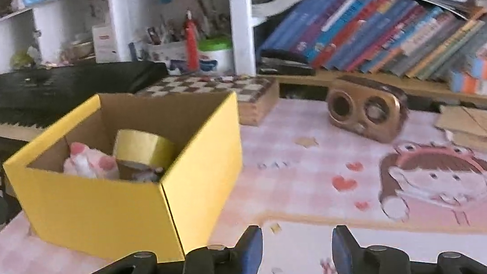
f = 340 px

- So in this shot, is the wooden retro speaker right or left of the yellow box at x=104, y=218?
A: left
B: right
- B
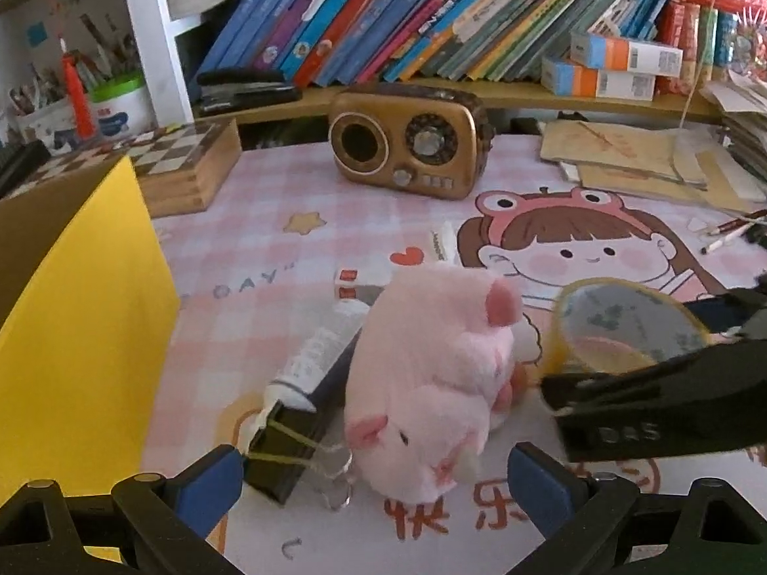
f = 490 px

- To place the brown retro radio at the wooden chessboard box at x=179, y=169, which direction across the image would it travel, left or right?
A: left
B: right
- A
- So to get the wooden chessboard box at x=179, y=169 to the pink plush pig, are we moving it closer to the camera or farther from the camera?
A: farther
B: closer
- B
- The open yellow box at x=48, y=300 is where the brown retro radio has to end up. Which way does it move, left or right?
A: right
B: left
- B
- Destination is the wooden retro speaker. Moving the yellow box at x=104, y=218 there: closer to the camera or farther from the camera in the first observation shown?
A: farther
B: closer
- A
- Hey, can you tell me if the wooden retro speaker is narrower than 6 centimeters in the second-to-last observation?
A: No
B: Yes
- A
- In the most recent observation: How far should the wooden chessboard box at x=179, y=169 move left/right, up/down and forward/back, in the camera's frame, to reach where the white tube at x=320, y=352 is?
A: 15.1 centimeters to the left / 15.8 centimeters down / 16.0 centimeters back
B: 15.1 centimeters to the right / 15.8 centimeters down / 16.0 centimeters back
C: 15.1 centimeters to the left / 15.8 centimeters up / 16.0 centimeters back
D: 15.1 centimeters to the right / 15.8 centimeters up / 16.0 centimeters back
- B
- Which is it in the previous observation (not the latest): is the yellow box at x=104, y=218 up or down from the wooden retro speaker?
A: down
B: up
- A
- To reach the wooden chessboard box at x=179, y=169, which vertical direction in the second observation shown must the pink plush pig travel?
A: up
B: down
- A
